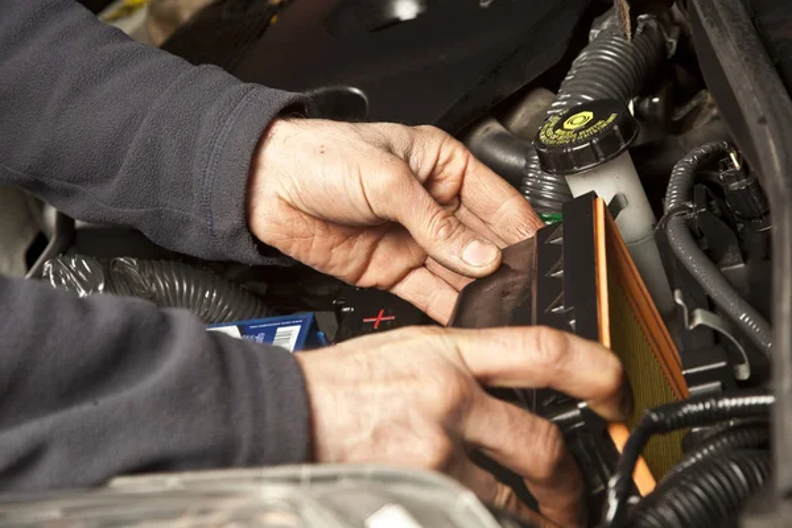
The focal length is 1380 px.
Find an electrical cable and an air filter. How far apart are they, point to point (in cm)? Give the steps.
Electrical cable: at (700, 258), depth ≈ 87.3 cm
Air filter: at (592, 310), depth ≈ 81.2 cm
Difference in the image plane ≈ 8.3 cm
Depth difference = 87.3 − 81.2 = 6.1 cm
Straight-line distance = √(difference in the image plane² + depth difference²) = √(8.3² + 6.1²) = 10.3 cm
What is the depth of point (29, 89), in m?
1.13
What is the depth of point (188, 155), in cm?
106.6
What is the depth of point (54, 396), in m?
0.78
